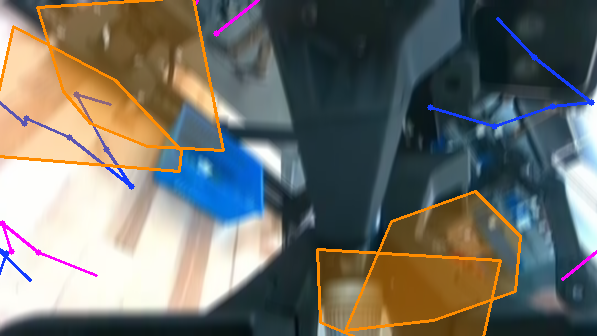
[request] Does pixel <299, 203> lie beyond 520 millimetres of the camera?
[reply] Yes
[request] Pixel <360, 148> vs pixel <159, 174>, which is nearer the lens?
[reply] pixel <360, 148>
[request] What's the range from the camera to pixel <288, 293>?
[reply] 64 millimetres or so.
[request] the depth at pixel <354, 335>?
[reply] Close to 88 millimetres.
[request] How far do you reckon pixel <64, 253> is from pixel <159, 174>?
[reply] It's about 150 millimetres.
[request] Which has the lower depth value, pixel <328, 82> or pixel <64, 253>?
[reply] Looks like pixel <328, 82>.
